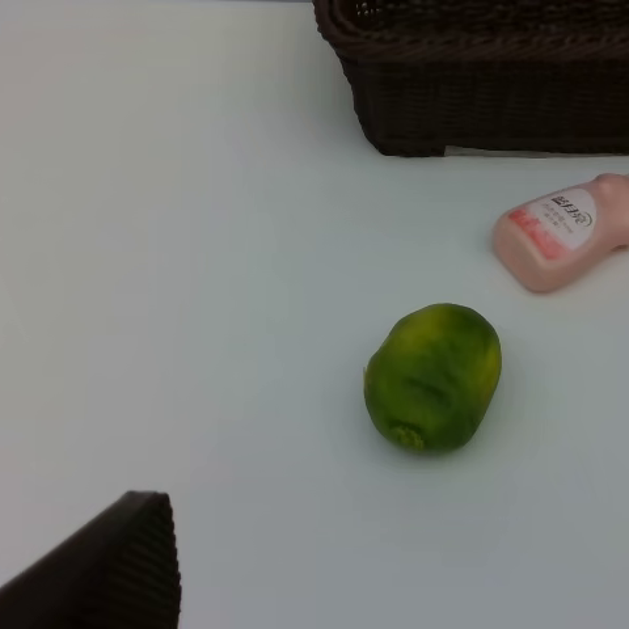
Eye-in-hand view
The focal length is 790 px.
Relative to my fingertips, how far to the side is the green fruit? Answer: right: 9 mm
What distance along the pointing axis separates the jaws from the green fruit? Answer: about 217 mm
